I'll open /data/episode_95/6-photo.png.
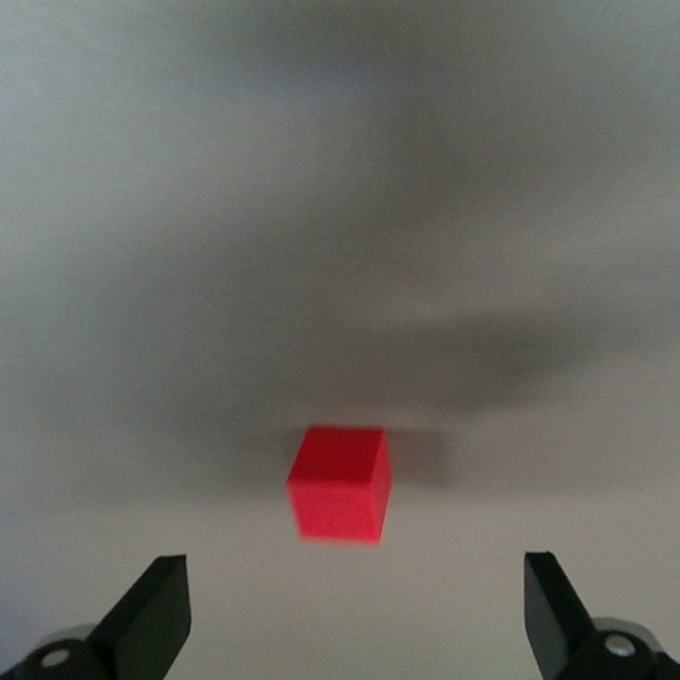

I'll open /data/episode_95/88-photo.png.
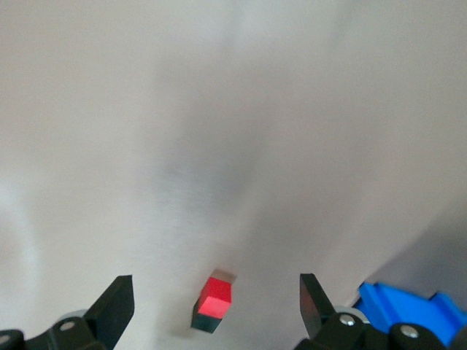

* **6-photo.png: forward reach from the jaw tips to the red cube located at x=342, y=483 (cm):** 6.6
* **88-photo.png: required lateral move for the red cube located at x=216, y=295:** left
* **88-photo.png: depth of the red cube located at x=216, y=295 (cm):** 38.7
